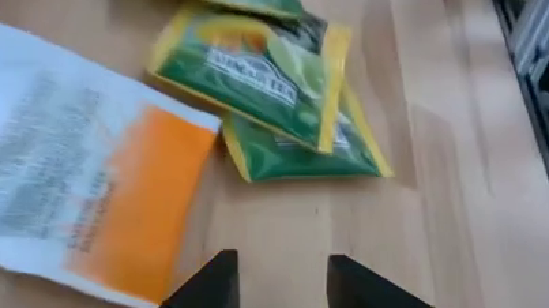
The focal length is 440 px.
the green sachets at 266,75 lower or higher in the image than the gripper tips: higher
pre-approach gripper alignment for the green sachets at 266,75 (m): left: 0.00; up: 0.04
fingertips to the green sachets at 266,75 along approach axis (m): 0.06
